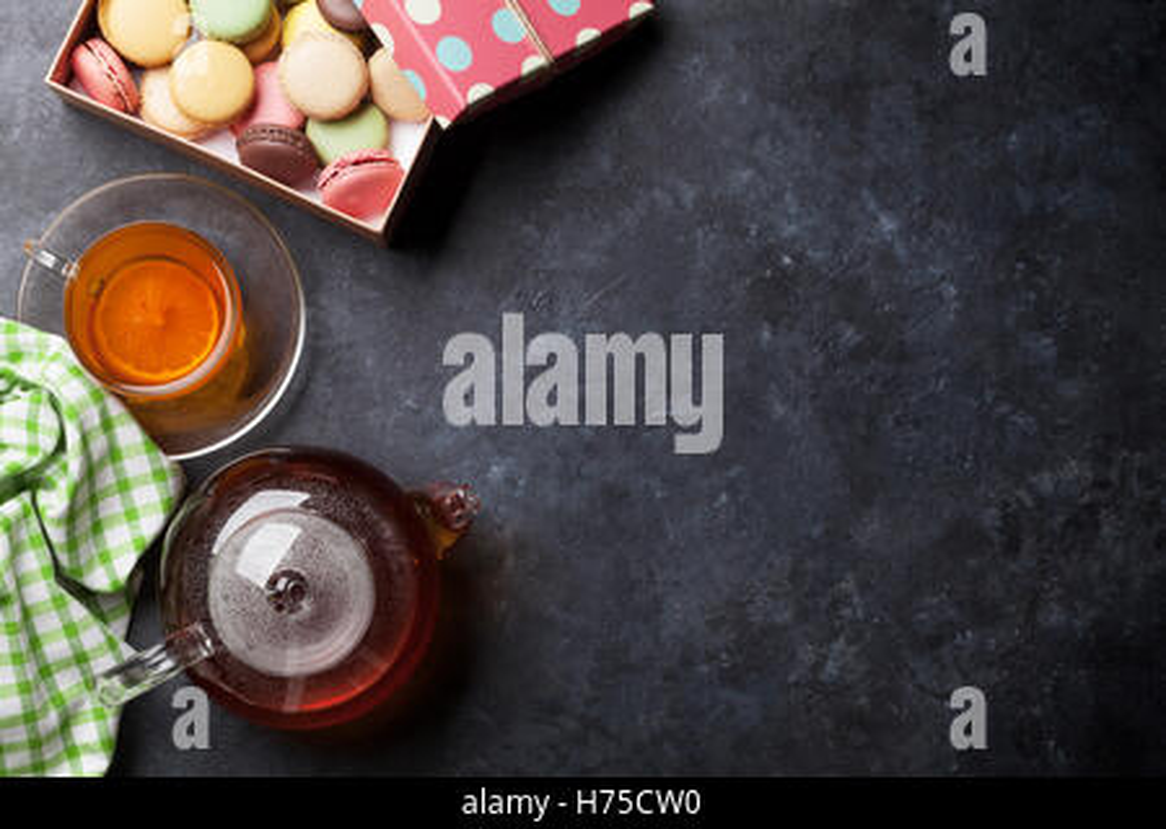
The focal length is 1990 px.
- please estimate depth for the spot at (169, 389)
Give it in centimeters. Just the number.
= 100.3
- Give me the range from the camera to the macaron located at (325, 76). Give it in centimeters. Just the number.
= 102.6
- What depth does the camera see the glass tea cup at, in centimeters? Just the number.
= 102.3
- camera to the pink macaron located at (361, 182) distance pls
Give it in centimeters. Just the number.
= 101.7
